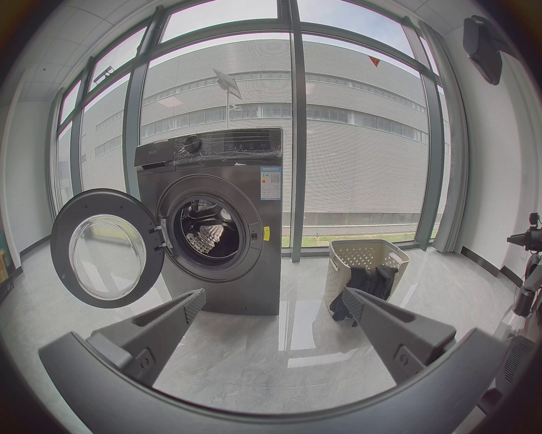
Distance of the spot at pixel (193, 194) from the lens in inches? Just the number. 19.2
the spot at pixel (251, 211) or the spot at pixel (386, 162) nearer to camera spot at pixel (251, 211)
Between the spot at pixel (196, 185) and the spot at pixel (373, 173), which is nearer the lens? spot at pixel (196, 185)
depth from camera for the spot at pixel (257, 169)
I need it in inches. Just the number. 18.0
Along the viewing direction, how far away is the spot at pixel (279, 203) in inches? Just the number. 19.3
